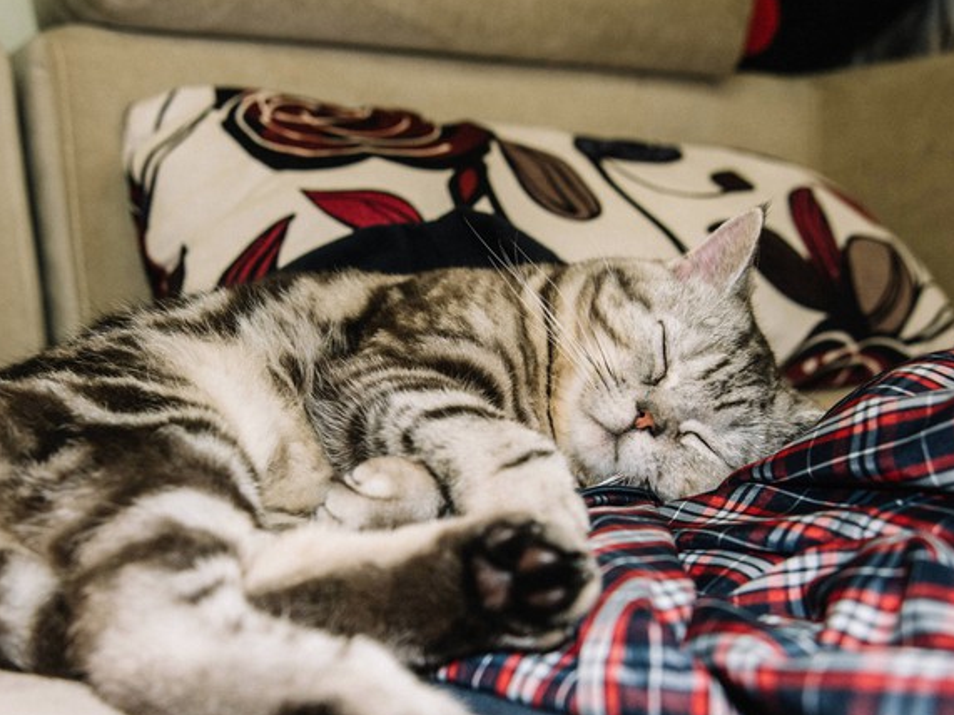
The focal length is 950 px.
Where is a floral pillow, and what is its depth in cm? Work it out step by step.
Pixel: (507, 214)
Edge pixels: (126, 154), (941, 294)
Span in the image = √((941 − 126)² + (294 − 154)²) = 827 px
True span ≈ 53.4 cm
Distance from the camera = focal length × true span / span in the image = 950 × 53.4 / 827 = 61.3 cm
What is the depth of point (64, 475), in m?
0.340
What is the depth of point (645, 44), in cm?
76.9
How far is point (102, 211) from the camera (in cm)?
63.6
